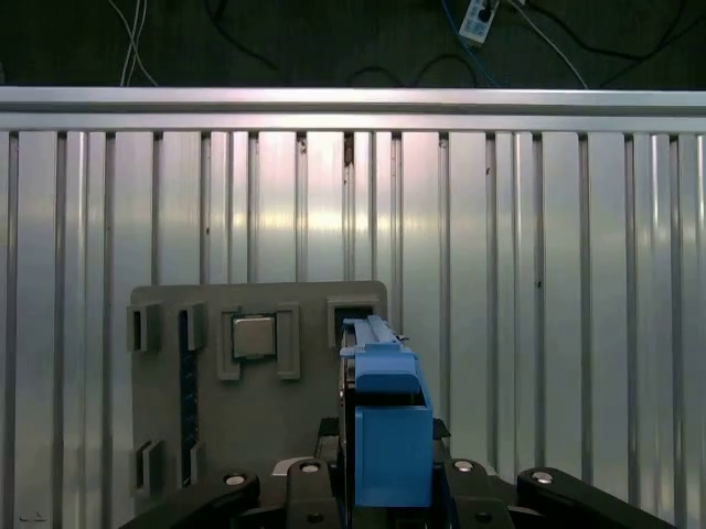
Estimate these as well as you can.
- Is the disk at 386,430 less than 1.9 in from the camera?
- no
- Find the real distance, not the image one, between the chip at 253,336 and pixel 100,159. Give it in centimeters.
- approx. 19.8 cm
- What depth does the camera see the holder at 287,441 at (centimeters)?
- approx. 35.2 cm
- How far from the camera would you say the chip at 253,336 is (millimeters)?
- approx. 344 mm
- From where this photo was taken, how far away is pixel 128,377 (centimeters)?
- approx. 36.0 cm
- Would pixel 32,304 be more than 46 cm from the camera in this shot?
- no
